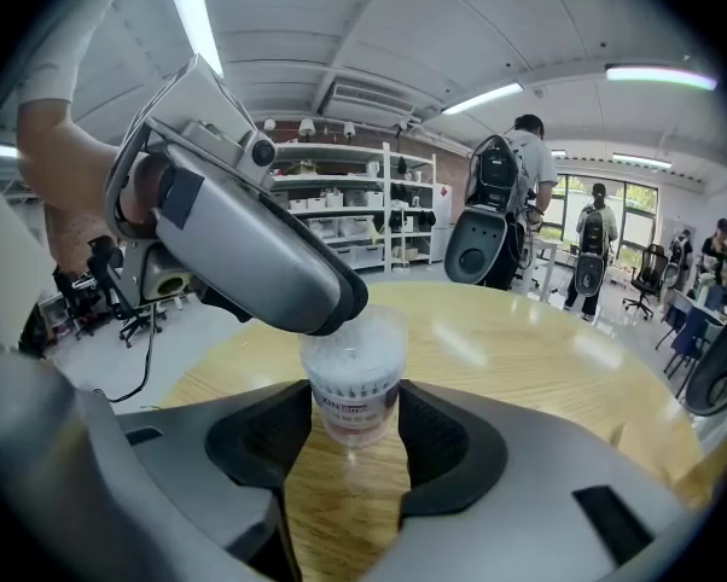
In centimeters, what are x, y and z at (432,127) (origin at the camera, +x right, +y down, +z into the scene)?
(132.7, -311.4, 266.8)

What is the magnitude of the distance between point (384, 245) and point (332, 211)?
93.4 cm

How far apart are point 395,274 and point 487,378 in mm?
2687

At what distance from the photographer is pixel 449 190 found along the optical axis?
9.726 feet

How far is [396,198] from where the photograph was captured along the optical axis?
2618 millimetres

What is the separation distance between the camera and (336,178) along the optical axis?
84.32 inches

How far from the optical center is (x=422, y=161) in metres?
2.529

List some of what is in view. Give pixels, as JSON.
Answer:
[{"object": "cotton swab container", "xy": [356, 366]}, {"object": "label", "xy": [353, 402]}]

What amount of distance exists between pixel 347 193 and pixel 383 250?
1011 millimetres

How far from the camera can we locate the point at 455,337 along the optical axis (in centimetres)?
22.3

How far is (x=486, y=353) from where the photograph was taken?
0.192 meters

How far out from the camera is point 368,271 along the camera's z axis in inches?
116.83

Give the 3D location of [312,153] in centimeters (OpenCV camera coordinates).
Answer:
(-69.7, -187.9, 210.8)

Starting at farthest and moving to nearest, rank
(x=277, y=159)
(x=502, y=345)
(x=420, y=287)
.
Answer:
(x=277, y=159) → (x=420, y=287) → (x=502, y=345)

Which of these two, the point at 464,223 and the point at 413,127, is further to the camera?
the point at 413,127

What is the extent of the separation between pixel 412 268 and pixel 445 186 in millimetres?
1651

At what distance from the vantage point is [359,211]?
99.98 inches
